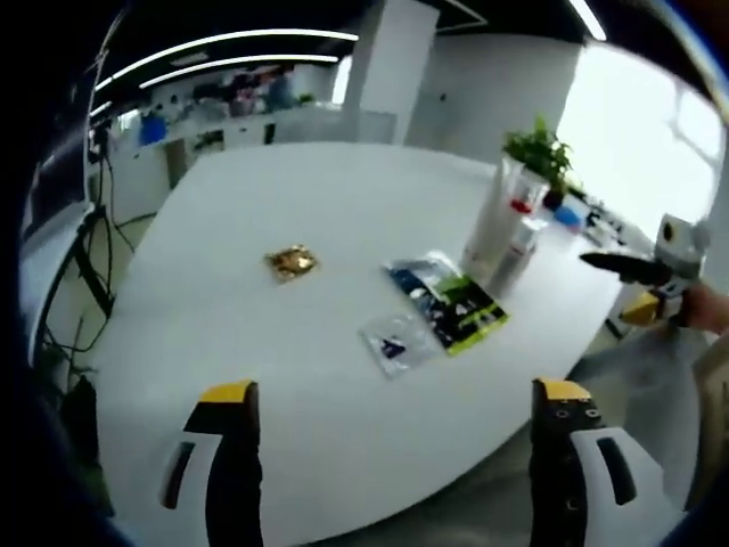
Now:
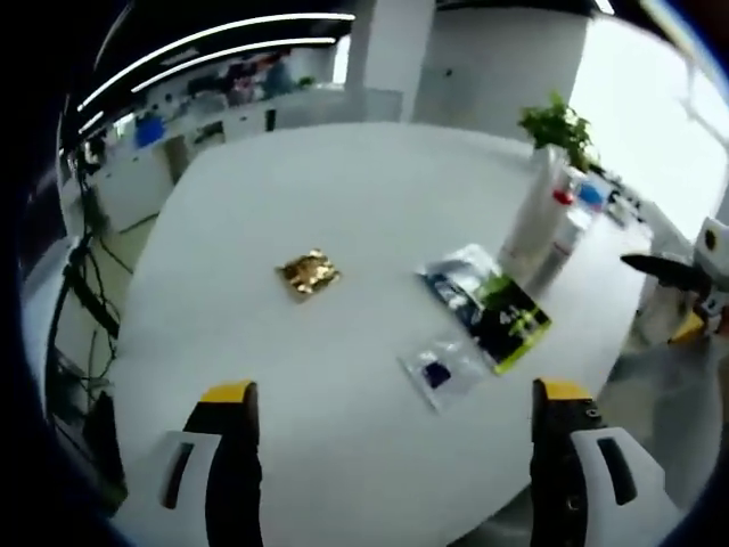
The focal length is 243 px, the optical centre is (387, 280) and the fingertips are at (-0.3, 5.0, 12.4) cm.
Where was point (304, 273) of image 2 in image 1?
[288, 261]
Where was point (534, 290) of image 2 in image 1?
[495, 290]
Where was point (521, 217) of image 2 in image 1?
[479, 222]
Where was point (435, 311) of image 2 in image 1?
[397, 299]
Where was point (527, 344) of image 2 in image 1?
[482, 333]
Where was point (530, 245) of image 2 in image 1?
[489, 249]
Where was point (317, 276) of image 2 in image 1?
[299, 265]
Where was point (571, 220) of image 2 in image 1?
[526, 224]
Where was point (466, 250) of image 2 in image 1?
[433, 254]
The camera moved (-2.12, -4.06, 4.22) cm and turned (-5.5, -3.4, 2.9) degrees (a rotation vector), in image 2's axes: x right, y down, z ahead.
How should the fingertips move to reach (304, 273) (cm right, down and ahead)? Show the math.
Match in image 1: (288, 261)
Lens distortion: small
Without the rotation = (288, 261) rotated by (5.5, 3.4, -2.9) degrees = (302, 243)
Disparity in y = 243 - 273 = -30 px
Pixels from centre = 243 - 280 = -37 px
Depth = (focal length · move down - pixels from centre · move ahead) / disparity = (243 · (-4.06) - (-37) · 4.22) / (-30) = (-986.58 - (-156.14)) / (-30) = -830.44 / (-30) = 27.7 cm
Right of the camera ≈ -9.9 cm
Down from the camera ≈ -0.9 cm
From the fingertips = (right, down, depth) - fingertips = (-9.9, -0.9, 27.7) - (-0.3, 5.0, 12.4) = (-9.6, -5.9, 15.3) cm
Would closing now pinch that exact spot? no
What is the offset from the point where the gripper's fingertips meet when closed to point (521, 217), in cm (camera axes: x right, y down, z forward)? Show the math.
Match in image 1: (479, 222)
Lens distortion: too large to triangulate
Depth by eye ≈ 25.6 cm
Right of the camera ≈ 16.3 cm
Down from the camera ≈ -7.7 cm
From the fingertips = (right, down, depth) - fingertips = (16.3, -7.7, 25.6) - (-0.3, 5.0, 12.4) = (16.6, -12.7, 13.2) cm
Would closing now pinch that exact spot? no
